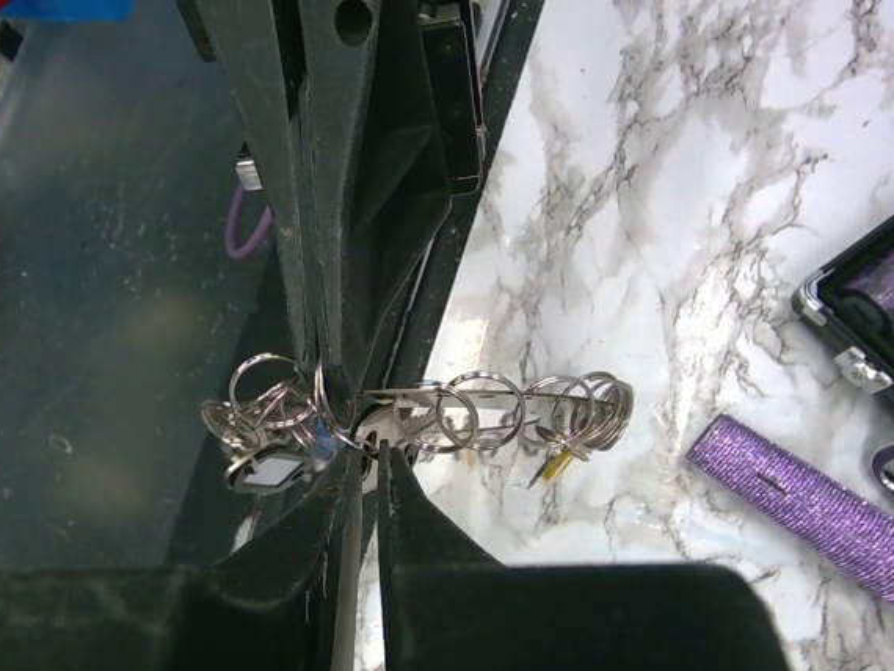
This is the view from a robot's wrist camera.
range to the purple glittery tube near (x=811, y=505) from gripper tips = 30.3 cm
